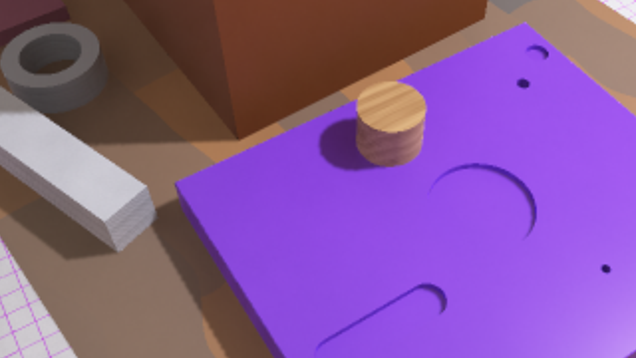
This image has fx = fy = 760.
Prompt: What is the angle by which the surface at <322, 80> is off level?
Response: 90 degrees.

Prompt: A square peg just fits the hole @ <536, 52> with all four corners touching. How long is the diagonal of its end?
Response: 1.2 centimeters.

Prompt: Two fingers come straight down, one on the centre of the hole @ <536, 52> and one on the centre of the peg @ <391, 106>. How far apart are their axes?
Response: 10.2 centimeters.

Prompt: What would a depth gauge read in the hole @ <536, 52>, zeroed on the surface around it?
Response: 0.3 centimeters.

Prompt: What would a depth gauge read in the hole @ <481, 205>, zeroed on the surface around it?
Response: 0.3 centimeters.

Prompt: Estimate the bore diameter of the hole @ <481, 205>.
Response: 4.9 centimeters.

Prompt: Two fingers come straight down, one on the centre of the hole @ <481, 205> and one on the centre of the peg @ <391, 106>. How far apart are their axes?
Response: 5.6 centimeters.

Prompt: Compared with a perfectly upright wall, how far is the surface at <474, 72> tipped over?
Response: 90 degrees.

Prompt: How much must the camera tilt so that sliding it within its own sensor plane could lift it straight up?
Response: 52 degrees.

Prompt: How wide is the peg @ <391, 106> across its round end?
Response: 3.2 centimeters.

